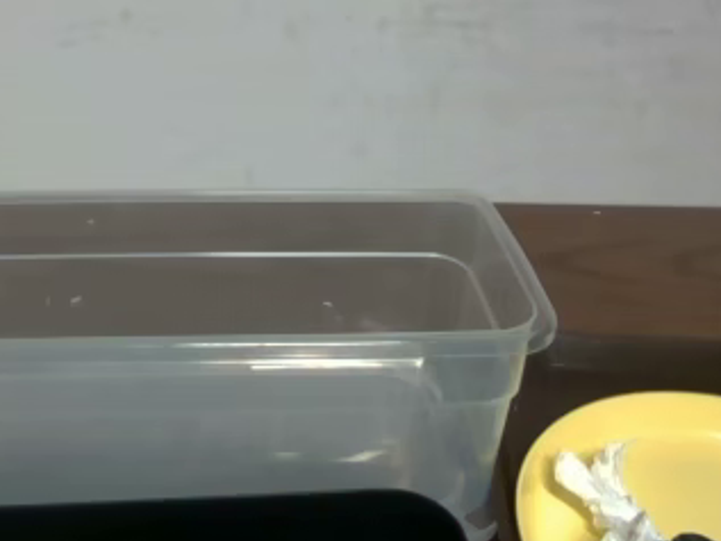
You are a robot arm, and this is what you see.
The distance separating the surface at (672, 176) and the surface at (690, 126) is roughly four centimetres.
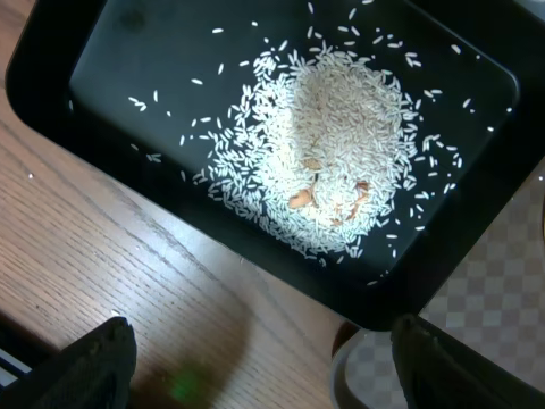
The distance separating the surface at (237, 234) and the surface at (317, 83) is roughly eleven centimetres.
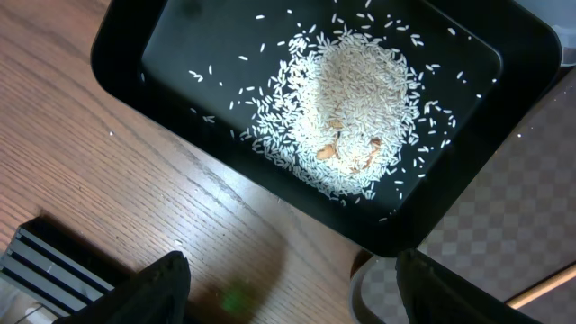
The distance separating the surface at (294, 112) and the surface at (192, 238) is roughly fifteen centimetres.
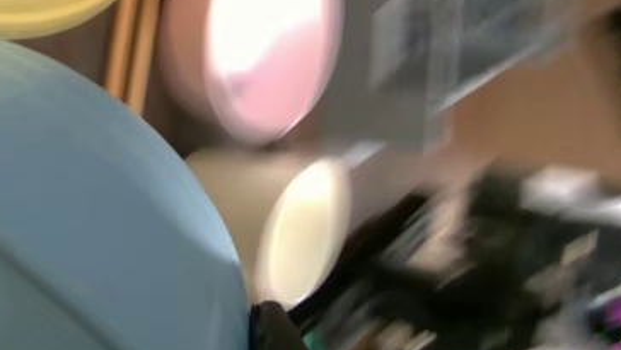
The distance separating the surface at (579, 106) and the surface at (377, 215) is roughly fifty centimetres.
